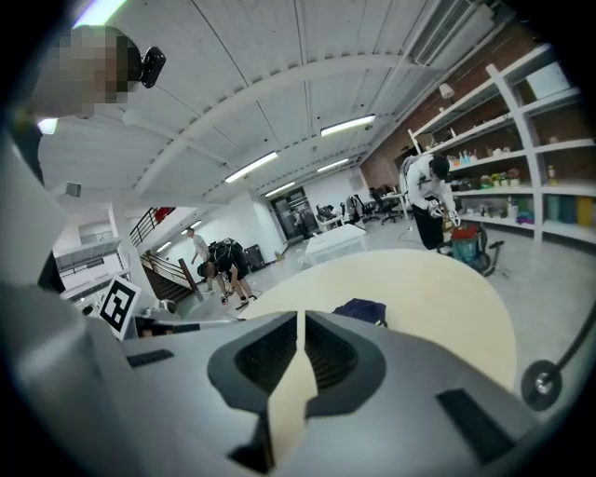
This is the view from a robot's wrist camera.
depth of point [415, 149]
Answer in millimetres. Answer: 2268 millimetres
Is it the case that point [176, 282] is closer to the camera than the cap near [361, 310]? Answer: No
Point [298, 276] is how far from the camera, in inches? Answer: 35 inches
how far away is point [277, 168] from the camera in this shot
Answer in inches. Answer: 159 inches
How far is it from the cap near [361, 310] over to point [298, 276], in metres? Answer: 0.58 metres
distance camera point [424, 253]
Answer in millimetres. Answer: 498 millimetres
